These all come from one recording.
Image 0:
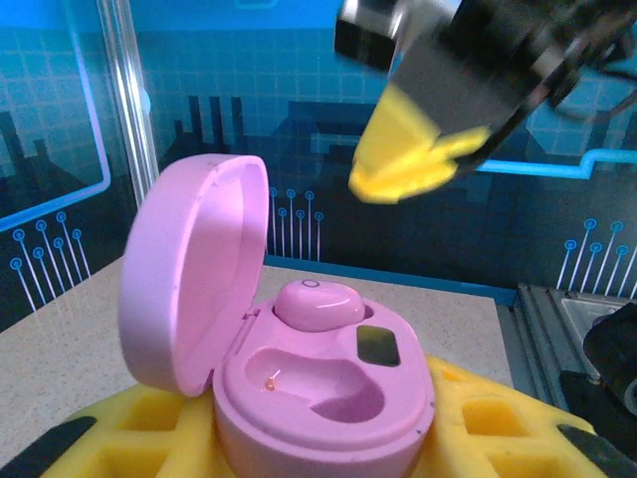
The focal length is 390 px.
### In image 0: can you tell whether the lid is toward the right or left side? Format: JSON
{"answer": "left"}

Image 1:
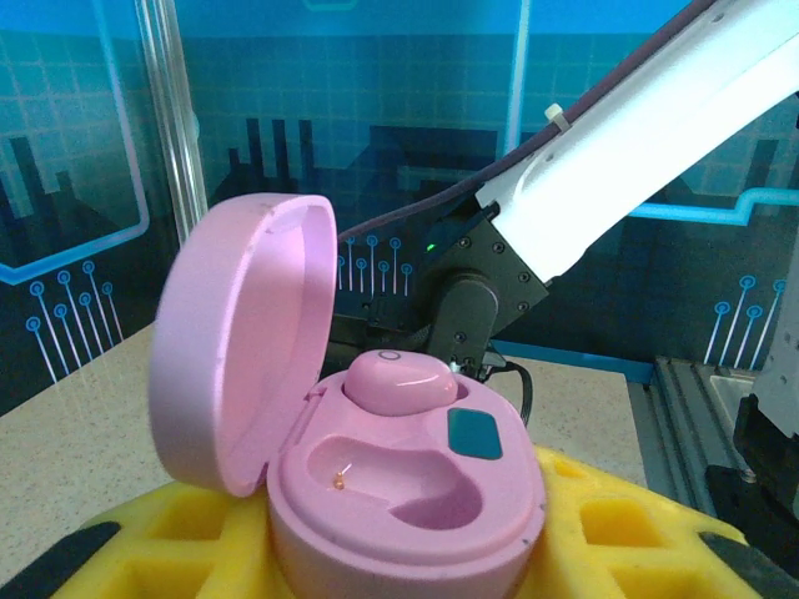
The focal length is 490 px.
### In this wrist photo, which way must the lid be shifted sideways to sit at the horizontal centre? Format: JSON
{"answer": "right"}

